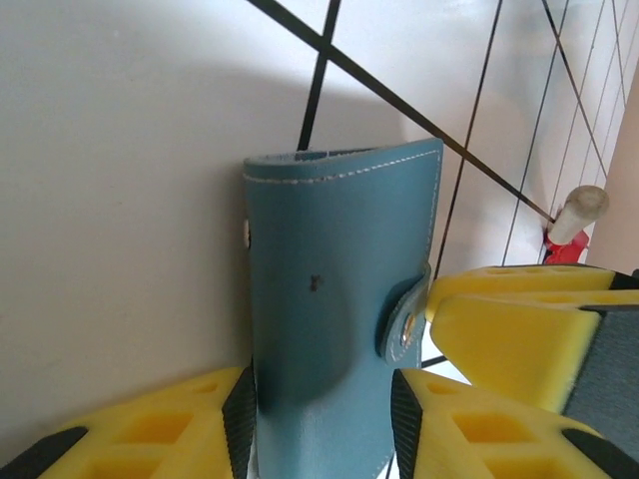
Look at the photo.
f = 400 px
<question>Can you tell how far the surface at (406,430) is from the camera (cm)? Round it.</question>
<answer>8</answer>
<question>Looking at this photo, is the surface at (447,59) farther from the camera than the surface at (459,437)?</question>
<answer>Yes</answer>
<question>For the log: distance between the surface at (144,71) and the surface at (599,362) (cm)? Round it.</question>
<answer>11</answer>
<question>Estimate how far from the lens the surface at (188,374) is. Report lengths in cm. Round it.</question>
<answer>9</answer>
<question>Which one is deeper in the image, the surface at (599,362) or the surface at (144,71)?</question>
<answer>surface at (599,362)</answer>
